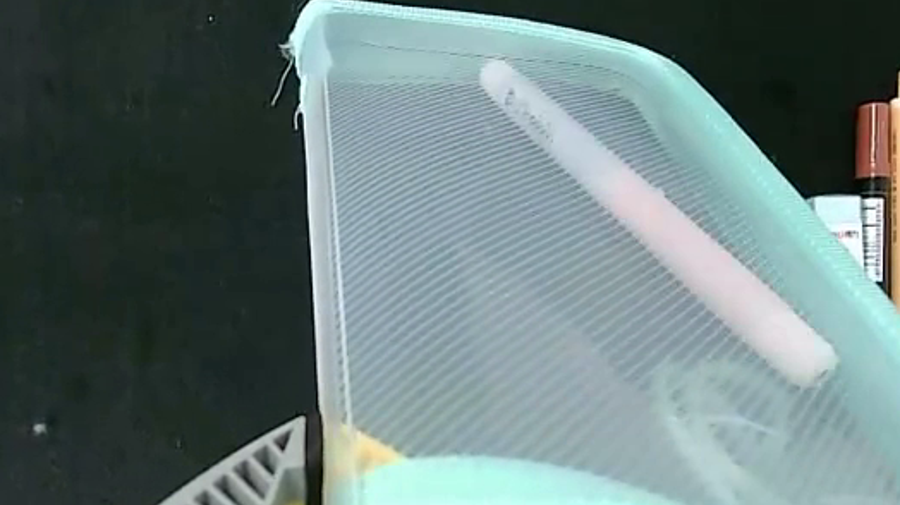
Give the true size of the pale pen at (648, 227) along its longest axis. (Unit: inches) I'd guess 4.8 in.
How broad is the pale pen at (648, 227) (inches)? I'd say 0.5 in.
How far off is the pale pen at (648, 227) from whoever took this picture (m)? About 0.204 m.
